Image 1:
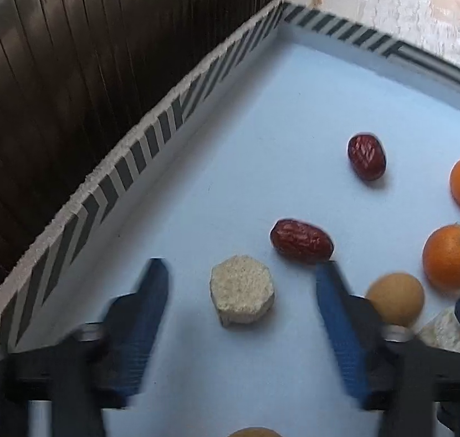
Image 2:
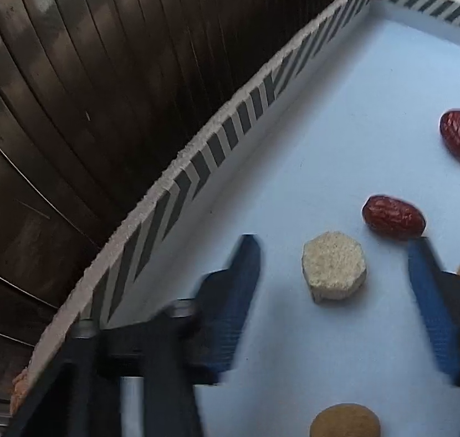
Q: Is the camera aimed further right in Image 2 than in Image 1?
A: No.
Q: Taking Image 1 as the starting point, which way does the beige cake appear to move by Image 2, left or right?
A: Right.
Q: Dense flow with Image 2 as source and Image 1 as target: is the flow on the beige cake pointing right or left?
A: Left.
